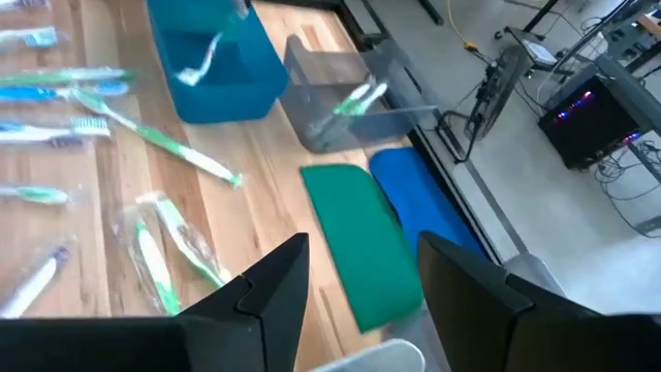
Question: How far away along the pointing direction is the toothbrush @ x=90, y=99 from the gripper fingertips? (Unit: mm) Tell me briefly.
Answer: Approx. 261 mm.

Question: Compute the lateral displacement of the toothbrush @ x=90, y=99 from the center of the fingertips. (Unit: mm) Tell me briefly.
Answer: Close to 272 mm to the left.

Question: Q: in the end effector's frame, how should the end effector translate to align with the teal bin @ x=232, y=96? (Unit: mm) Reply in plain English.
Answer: 127 mm to the left and 18 mm up in the gripper's own frame.

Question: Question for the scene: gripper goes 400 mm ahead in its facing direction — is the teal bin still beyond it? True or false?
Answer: false

